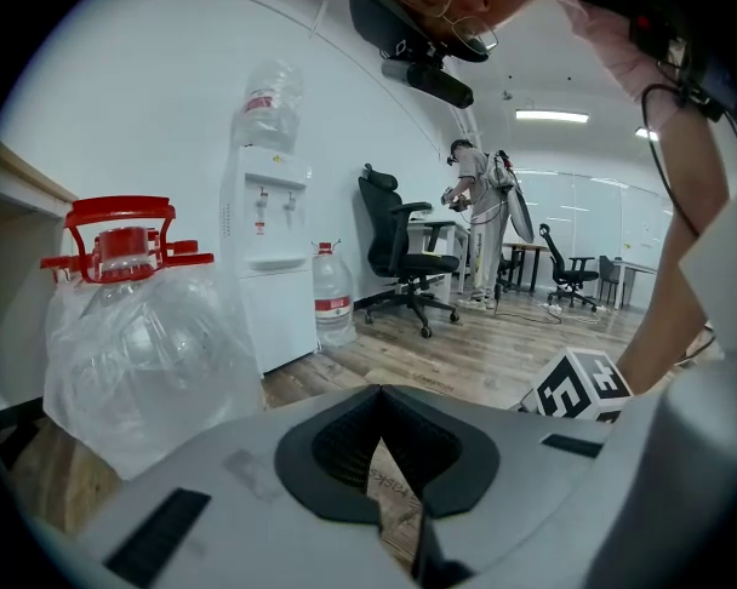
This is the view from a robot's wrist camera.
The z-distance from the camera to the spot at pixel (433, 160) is 87.9 inches.
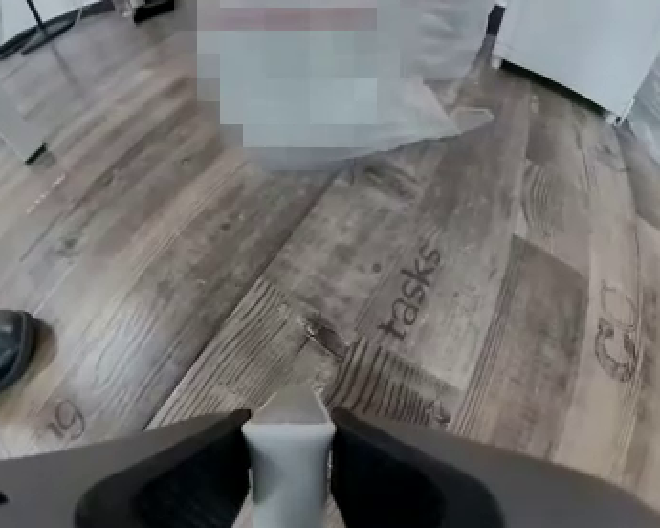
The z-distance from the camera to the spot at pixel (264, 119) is 11.6 inches.
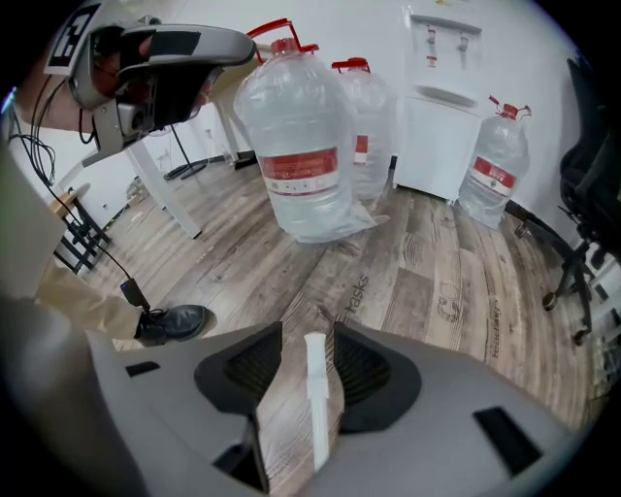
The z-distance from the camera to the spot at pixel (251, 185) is 30.3 inches.
